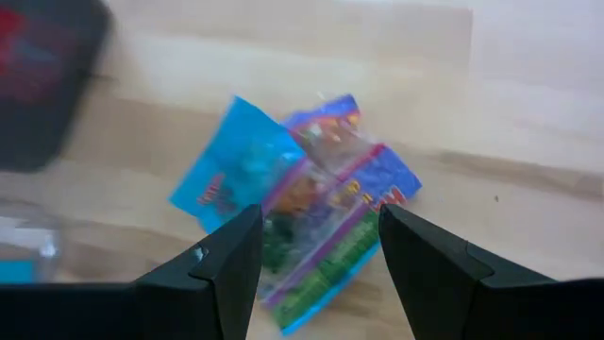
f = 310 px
Determine whether the blue crinkly candy packet @ (250, 155) is wider than 0.02m. True or false?
=> true
Estimate the camera's range to the blue crinkly candy packet @ (250, 155). [m]
=> 0.149m
